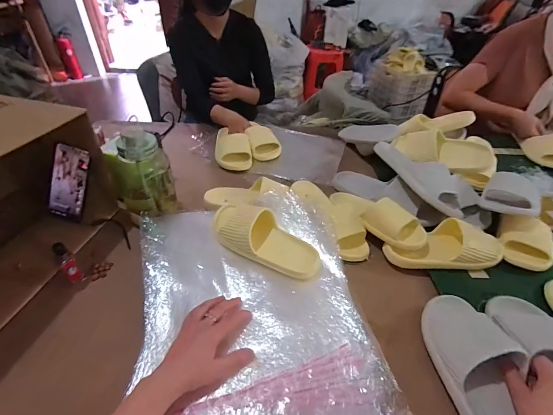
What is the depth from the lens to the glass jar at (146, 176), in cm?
62.1
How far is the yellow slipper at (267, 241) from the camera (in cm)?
59.7
